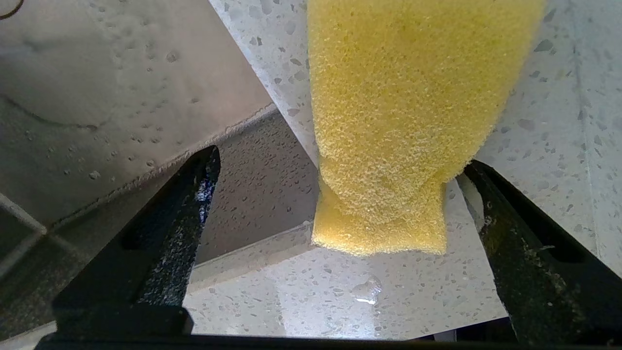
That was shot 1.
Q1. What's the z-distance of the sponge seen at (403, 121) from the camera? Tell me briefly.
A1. About 10.7 centimeters.

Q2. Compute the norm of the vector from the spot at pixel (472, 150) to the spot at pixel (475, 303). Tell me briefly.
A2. Around 11.0 centimeters, point to point.

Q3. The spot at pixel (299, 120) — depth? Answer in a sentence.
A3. It's about 12.2 centimeters away.

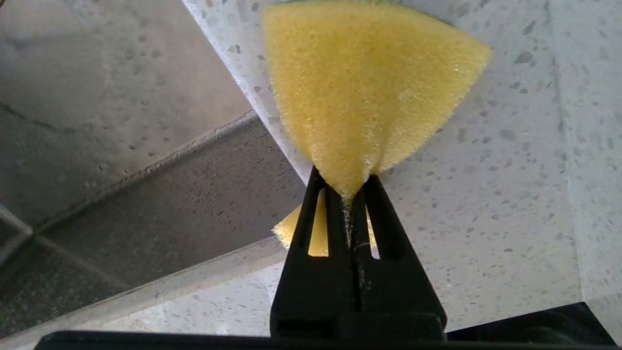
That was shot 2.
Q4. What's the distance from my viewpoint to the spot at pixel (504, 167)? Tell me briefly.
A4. 12.8 centimeters from the camera.

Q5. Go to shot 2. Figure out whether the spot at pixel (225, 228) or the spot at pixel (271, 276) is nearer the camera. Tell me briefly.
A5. the spot at pixel (271, 276)

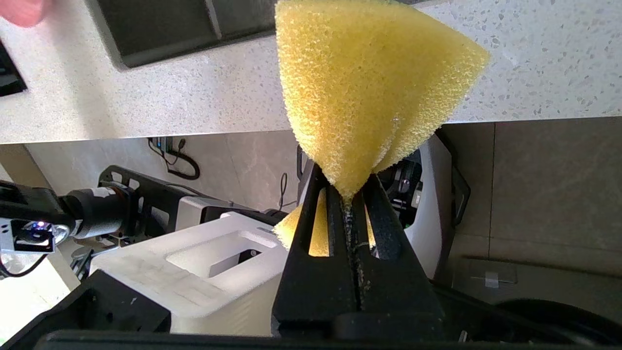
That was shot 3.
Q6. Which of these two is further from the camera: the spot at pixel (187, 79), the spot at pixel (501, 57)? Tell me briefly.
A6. Looks like the spot at pixel (187, 79).

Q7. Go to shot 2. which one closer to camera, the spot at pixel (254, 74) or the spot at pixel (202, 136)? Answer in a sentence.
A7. The closer one is the spot at pixel (254, 74).

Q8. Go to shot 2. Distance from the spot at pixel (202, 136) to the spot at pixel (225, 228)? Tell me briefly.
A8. Approximately 18.2 centimeters.

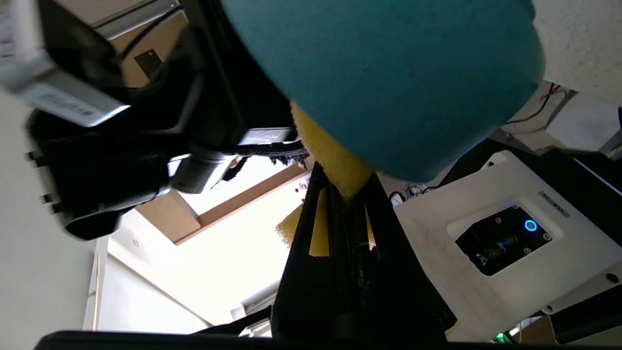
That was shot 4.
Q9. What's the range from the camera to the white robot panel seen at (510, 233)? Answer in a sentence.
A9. It's 44.4 centimeters away.

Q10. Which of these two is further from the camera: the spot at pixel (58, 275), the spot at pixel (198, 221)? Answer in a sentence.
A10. It's the spot at pixel (198, 221).

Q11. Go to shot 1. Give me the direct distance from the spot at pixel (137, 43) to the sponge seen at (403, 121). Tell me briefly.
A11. ~31.1 centimeters

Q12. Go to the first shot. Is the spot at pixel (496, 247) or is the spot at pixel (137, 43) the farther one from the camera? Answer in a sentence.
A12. The spot at pixel (137, 43) is more distant.

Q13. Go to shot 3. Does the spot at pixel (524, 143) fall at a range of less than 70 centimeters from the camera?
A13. no

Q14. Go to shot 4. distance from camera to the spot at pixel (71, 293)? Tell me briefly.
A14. Close to 205.9 centimeters.

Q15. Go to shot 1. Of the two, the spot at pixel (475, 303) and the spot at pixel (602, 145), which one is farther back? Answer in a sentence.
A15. The spot at pixel (475, 303) is the farther one.

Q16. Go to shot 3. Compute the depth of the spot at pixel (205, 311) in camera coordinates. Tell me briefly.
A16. Depth: 26.2 centimeters.

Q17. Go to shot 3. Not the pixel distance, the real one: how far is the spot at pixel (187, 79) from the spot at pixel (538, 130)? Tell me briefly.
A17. 109.8 centimeters

